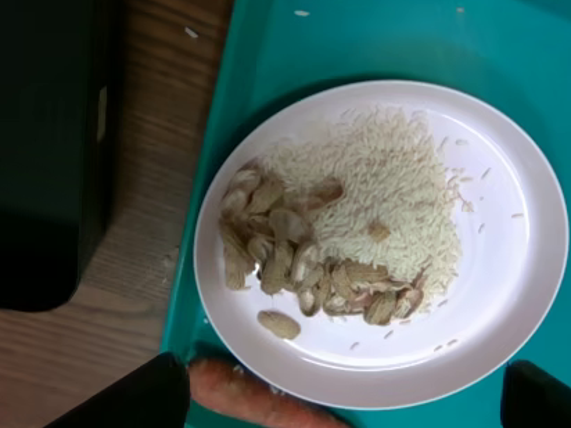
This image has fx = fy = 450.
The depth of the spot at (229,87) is 20 centimeters.
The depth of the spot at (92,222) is 22 centimeters.
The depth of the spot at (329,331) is 26 centimeters.
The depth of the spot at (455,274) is 24 centimeters.
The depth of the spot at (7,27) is 21 centimeters.
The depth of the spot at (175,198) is 24 centimeters.
